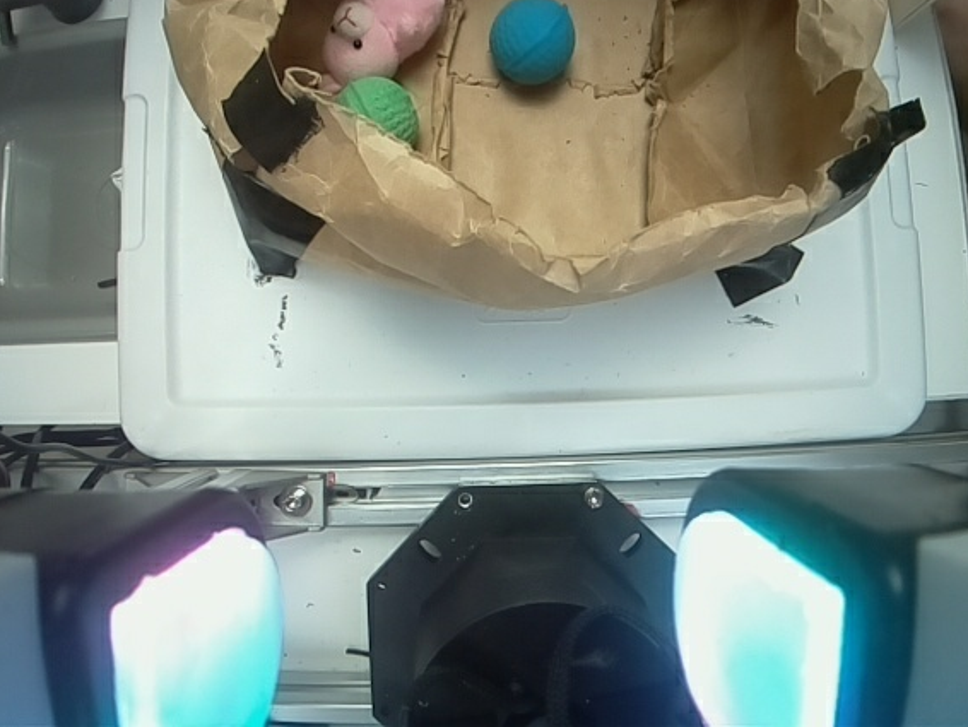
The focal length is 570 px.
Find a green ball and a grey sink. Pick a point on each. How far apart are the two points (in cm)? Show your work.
Green ball: at (383, 105), depth ≈ 24.9 cm
Grey sink: at (21, 195), depth ≈ 35.0 cm
Gap in the image plane ≈ 25.3 cm
Depth gap = 35.0 - 24.9 = 10.1 cm
Straight-line distance = √(gap in the image plane² + depth gap²) = √(25.3² + 10.1²) = 27.2 cm
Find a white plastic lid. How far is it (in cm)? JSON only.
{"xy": [500, 368], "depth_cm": 28.1}
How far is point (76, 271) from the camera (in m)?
0.345
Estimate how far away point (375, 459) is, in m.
0.282
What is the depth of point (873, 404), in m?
0.271
